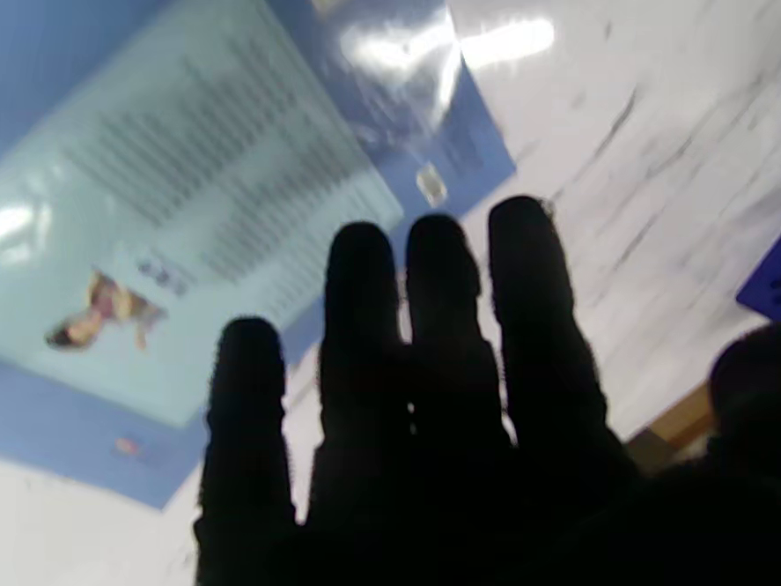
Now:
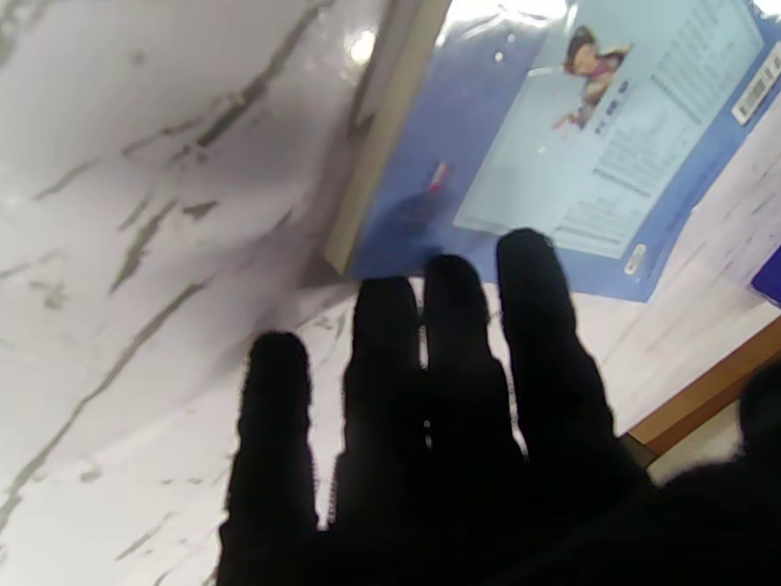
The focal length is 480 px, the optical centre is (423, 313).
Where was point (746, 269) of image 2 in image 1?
[724, 292]
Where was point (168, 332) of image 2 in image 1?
[299, 408]
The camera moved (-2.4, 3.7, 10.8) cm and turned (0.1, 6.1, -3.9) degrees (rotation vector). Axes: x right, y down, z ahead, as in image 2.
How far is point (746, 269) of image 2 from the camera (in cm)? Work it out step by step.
In image 1: (724, 292)
Lens distortion: small
Without the rotation = (724, 292) rotated by (-0.1, -6.1, 3.9) degrees = (658, 312)
Parallax in x = 658 − 746 = -88 px
Pixels from centre = 658 − 423 = 235 px
Depth = (focal length × move right − pixels from centre × move ahead) / parallax = (480 × (-2.4) − 235 × 10.8) / (-88) = (-1152 − 2538) / (-88) = -3690 / (-88) = 41.9 cm
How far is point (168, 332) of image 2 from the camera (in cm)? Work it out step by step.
In image 1: (299, 408)
Lens distortion: small
Without the rotation = (299, 408) rotated by (-0.1, -6.1, 3.9) degrees = (236, 401)
Parallax in y = 401 − 332 = 69 px
Pixels from centre = 401 − 313 = 88 px
Depth = (focal length × move down − pixels from centre × move ahead) / parallax = (480 × 3.7 − 88 × 10.8) / 69 = (1776 − 950.4) / 69 = 825.6 / 69 = 12.0 cm
